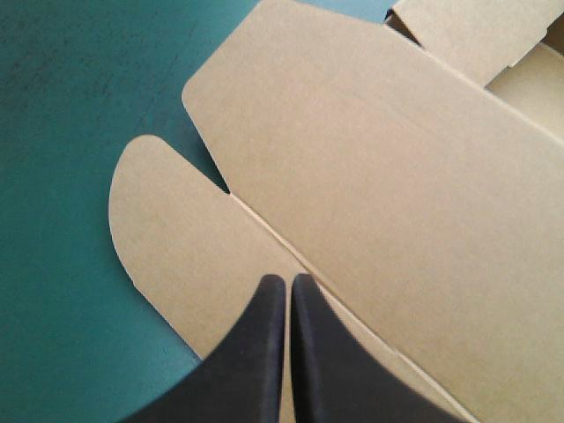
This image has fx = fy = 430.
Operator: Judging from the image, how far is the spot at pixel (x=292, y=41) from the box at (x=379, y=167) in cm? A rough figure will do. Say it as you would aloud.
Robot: twelve centimetres
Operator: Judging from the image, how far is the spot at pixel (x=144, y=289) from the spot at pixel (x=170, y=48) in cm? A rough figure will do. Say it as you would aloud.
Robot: twenty-five centimetres
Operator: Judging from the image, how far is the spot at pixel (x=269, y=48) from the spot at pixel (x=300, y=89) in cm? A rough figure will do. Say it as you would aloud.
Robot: five centimetres
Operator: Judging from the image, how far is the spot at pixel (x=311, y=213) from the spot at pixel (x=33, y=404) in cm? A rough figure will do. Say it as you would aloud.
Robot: twenty-three centimetres
